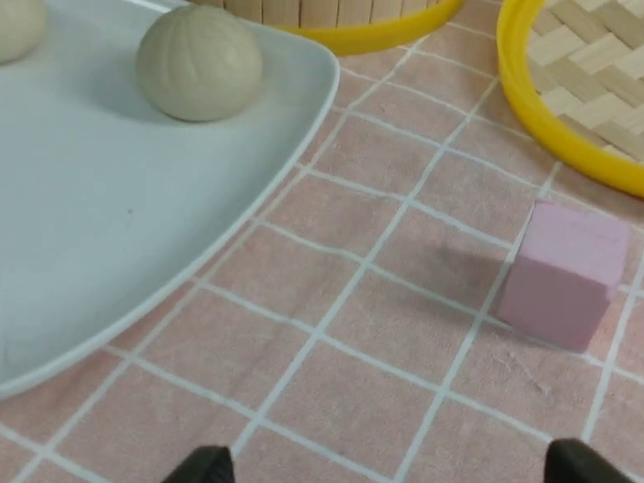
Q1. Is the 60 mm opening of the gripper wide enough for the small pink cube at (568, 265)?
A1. yes

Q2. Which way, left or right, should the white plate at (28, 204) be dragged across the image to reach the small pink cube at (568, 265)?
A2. right

